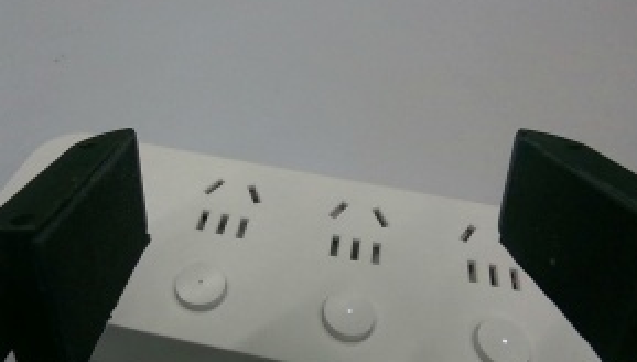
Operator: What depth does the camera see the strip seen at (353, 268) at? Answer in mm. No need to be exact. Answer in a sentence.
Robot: The depth is 147 mm.
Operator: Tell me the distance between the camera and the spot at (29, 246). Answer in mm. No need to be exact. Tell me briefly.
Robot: Close to 66 mm.
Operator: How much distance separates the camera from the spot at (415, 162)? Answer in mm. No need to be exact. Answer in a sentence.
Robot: The depth is 223 mm.
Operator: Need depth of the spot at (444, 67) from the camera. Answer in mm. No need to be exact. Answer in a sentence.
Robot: Its depth is about 277 mm.
